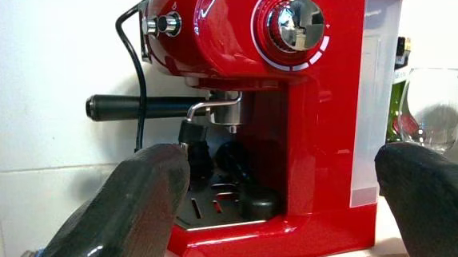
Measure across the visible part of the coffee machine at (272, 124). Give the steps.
True span ≈ 30.1 cm
Edges: (88, 101), (384, 138)
Span in the image = √((384 - 88)² + (138 - 101)²) = 298 px
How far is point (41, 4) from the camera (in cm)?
40.9
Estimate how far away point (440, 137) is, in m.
0.411
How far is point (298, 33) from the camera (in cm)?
25.9
